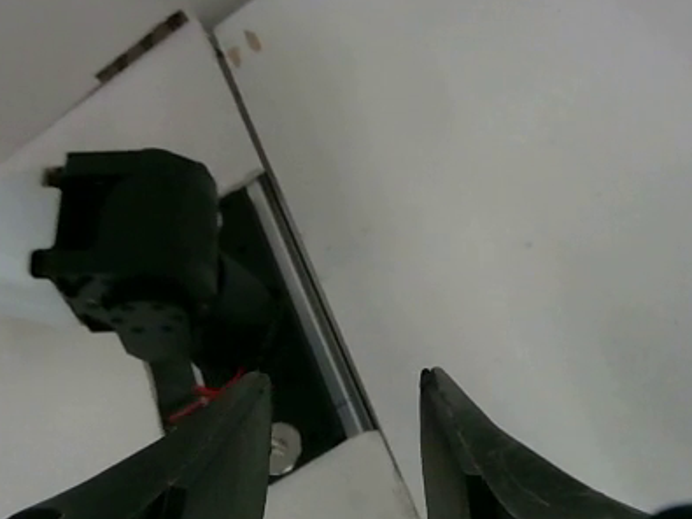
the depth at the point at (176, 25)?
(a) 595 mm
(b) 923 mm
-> a
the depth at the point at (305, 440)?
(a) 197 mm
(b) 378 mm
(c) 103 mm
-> b
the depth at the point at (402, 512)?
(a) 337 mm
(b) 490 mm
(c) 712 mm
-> a
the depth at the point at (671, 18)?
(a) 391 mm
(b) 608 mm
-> a
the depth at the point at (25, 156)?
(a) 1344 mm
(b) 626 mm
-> b
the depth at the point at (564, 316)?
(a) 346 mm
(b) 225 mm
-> a
